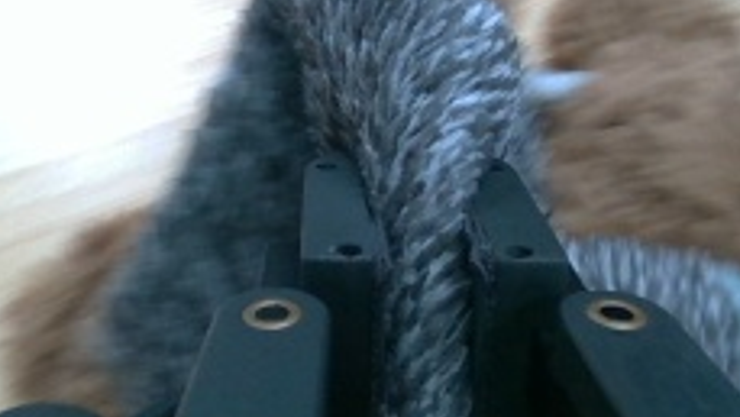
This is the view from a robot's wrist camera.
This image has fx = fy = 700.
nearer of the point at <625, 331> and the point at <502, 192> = point at <625, 331>
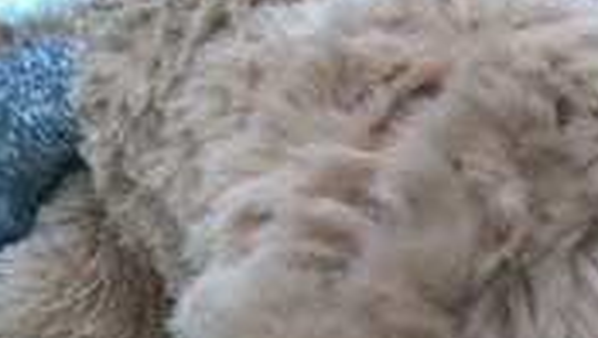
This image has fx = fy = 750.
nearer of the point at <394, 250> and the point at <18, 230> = point at <394, 250>
